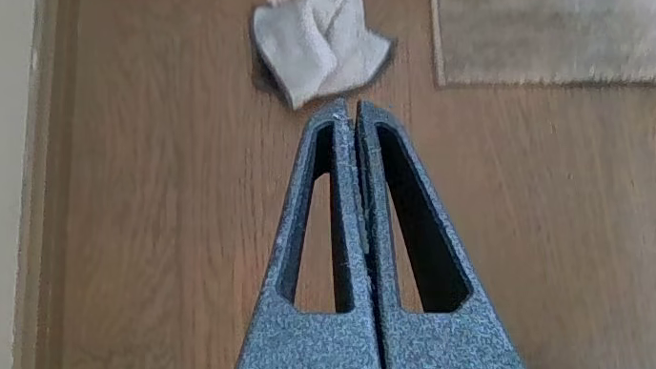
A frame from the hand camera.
How far does the camera sit from the spot at pixel (227, 51) in m?

Roughly 0.681 m

Report the point-to-point distance between the spot at pixel (165, 207) and the spot at pixel (217, 237). Use m.

Roughly 0.065 m

Estimate the camera's range to the spot at pixel (410, 10). Use m.

Roughly 0.693 m

Estimate the real-world distance between the spot at pixel (379, 72) and the spot at pixel (416, 19). Use m.

Roughly 0.074 m

Any idea how far the spot at pixel (131, 113) is from the spot at pixel (227, 51) in m?

Roughly 0.126 m

Can you tell how far the spot at pixel (217, 237) is from the camera in m?

Roughly 0.658 m

Could you estimate how far the spot at pixel (416, 19) is from the camera in m?

Roughly 0.691 m

What's the camera's distance to the spot at pixel (131, 113) in m?

Roughly 0.668 m

